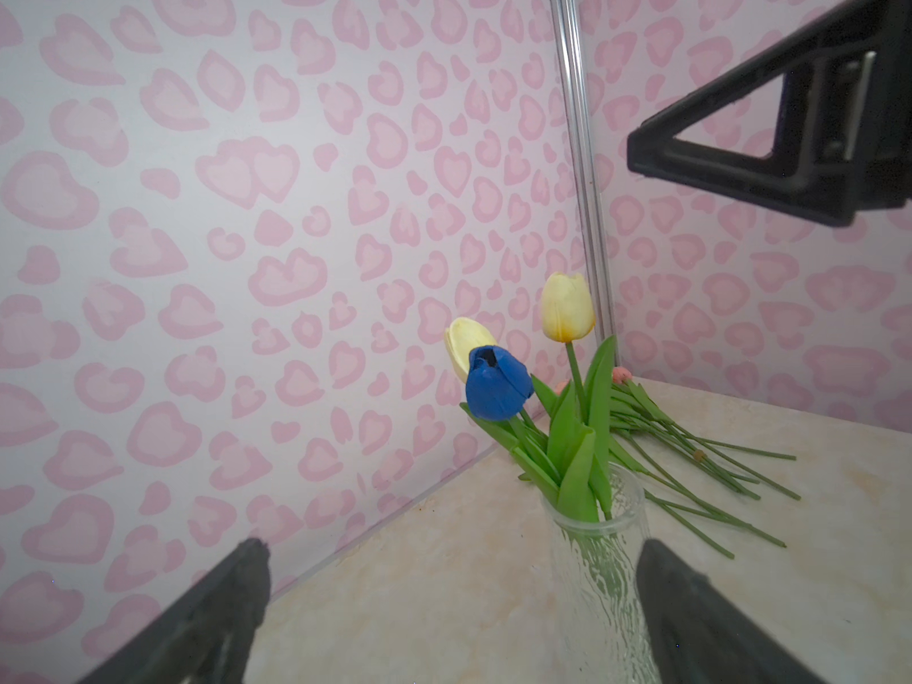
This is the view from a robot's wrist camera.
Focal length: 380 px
**Question:** The vase should sit in the middle of the final image. Trimming is not allowed, only adding canvas: which side, left or right?
**Answer:** Right

**Question:** Which of the gripper's sides, left or right, faces away from the vase from the wrist camera's view?
**Answer:** Left

